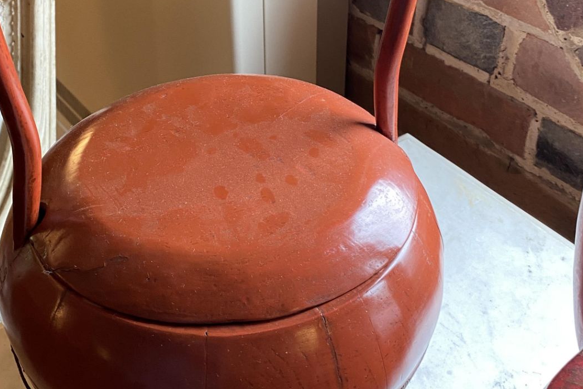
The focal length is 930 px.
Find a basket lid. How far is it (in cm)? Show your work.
Position in the image: (223, 201)
Opposite edges: (41, 220), (417, 185)
Apparent size = sqrt((417 - 41)^2 + (220 - 185)^2) = 378 px
Real size ≈ 21.1 cm
Distance from the camera = focal length * real size / apparent size = 930 * 21.1 / 378 = 51.9 cm
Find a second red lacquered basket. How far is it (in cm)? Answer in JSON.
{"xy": [215, 210], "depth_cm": 51.0}
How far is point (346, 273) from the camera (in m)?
0.494
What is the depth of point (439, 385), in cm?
65.3
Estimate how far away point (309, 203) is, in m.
0.516
